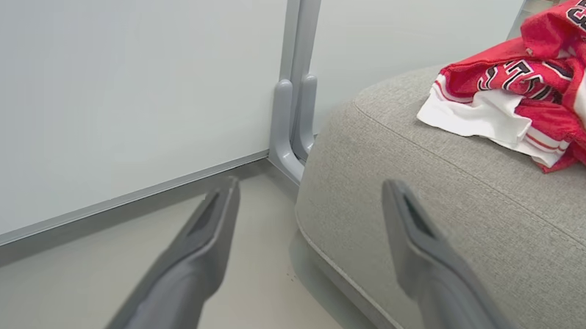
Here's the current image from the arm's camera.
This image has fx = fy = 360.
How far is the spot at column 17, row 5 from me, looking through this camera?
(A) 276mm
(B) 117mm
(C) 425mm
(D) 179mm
(C) 425mm
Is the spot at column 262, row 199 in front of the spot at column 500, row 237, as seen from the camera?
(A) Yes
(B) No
(B) No
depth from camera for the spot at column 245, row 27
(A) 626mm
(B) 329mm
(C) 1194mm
(A) 626mm
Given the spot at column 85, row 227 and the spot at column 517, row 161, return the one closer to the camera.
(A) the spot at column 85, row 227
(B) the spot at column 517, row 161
(B) the spot at column 517, row 161
